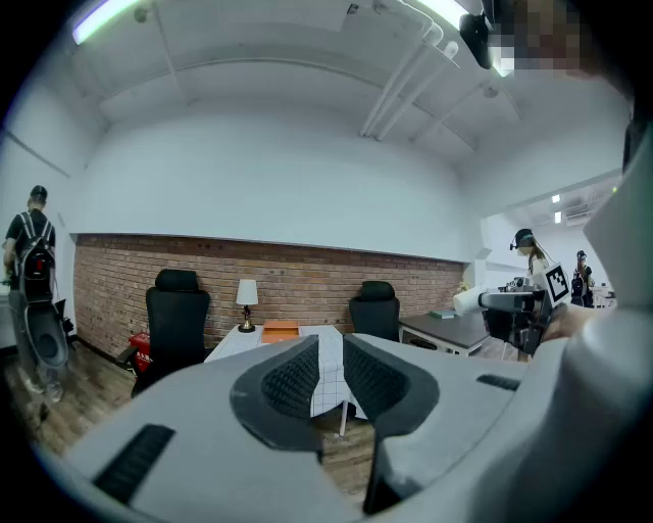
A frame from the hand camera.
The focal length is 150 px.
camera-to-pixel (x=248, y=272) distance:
119 cm
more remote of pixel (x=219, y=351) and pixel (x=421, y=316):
pixel (x=421, y=316)
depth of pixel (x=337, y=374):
67 cm
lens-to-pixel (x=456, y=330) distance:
102 cm
